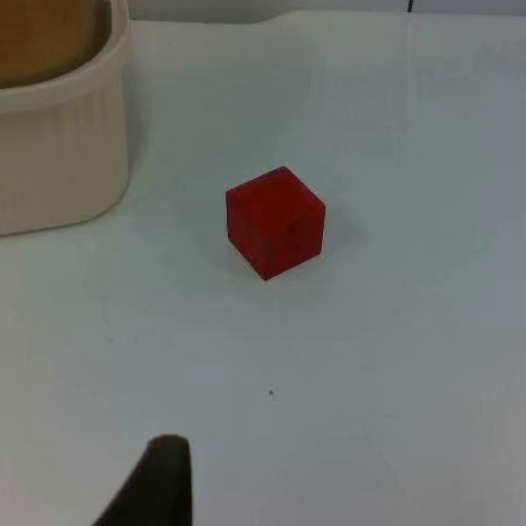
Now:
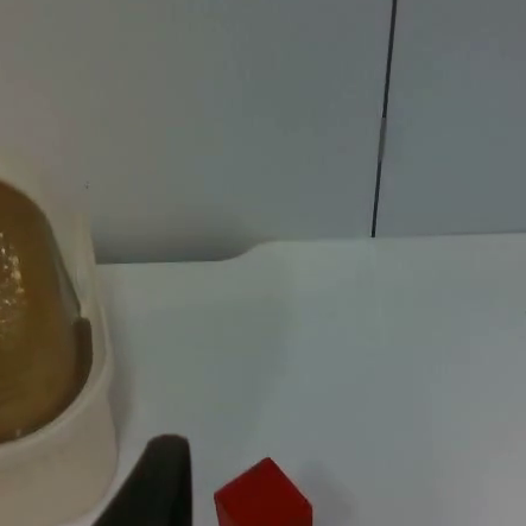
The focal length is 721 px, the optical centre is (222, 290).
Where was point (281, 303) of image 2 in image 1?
[307, 65]
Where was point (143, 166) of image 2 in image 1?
out of view
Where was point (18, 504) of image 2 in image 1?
[26, 182]
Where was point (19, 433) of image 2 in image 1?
[30, 81]
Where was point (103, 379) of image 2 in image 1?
[121, 50]
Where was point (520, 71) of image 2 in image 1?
out of view
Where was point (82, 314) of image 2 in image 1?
out of view
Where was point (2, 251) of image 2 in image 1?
out of view
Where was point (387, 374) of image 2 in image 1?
[412, 127]
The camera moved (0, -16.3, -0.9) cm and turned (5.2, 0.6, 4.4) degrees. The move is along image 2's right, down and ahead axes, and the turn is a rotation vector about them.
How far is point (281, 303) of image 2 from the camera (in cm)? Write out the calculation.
Match in image 1: (307, 65)
Lens distortion: small
With the camera's turn undone = (307, 65) rotated by (-5.2, -0.6, -4.4) degrees = (283, 130)
Disparity in y = 130 − 303 = -173 px
Pixels from centre = 130 − 290 = -160 px
Depth = (focal length × move down − pixels from centre × move ahead) ÷ disparity = (721 × (-16.3) − (-160) × (-0.9)) ÷ (-173) = (-11752.3 − 144) ÷ (-173) = -11896.3 ÷ (-173) = 68.8 cm
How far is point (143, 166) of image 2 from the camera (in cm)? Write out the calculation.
Match in image 1: out of view, so can't triangulate
Depth ≈ 70.3 cm
